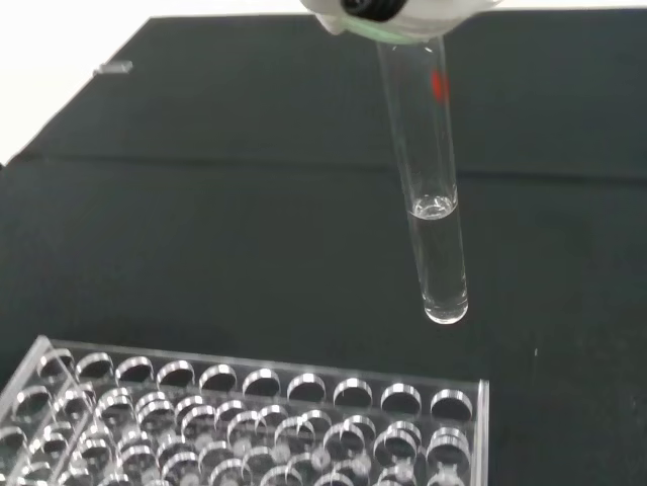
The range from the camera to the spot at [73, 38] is 81.5 centimeters.
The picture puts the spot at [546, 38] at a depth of 68.9 centimeters.
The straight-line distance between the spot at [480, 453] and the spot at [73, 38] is 76.2 centimeters.
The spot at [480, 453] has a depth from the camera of 27.7 centimeters.
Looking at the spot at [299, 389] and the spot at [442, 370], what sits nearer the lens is the spot at [299, 389].
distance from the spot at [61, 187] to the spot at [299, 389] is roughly 37.5 centimeters
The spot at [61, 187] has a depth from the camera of 57.9 centimeters.
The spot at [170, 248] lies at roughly 50.0 centimeters from the camera.
